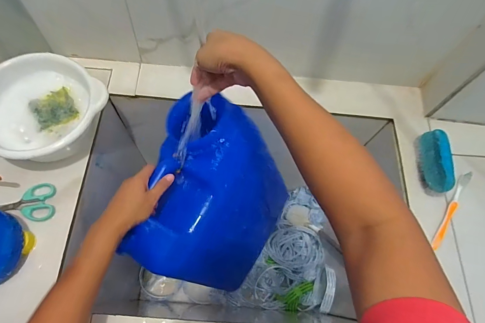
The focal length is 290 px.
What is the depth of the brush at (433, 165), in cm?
53.4
